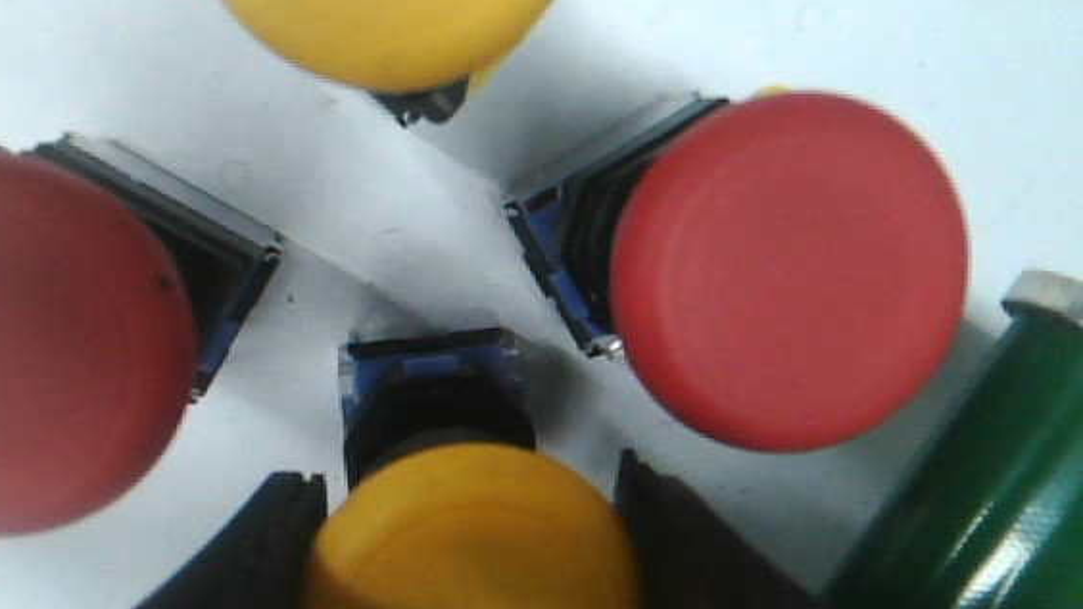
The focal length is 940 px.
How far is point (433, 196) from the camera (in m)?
0.168
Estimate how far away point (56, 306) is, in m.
0.091
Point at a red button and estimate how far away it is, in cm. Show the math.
Position in the image: (10, 339)
Edges: (26, 158), (26, 533)
Size in the image = 533 - 158 = 375 px
Actual size: about 3.7 cm
Distance from the camera = focal length * actual size / size in the image = 940 * 3.7 / 375 = 9.3 cm
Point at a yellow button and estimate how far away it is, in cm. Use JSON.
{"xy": [473, 608], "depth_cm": 10.2}
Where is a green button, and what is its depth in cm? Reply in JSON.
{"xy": [970, 556], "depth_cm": 11.6}
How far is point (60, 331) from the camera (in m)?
0.092
